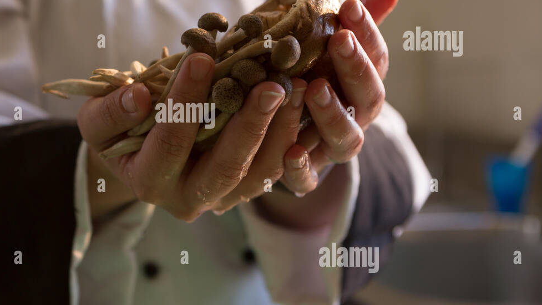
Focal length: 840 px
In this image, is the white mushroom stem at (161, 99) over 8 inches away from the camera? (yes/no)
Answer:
yes
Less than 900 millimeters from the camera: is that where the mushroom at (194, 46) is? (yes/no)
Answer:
yes
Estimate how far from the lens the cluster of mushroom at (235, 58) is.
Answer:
roughly 38.1 centimeters
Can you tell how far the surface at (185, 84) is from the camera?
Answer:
roughly 37.3 centimeters
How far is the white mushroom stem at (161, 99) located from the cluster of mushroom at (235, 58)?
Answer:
roughly 4.2 centimeters
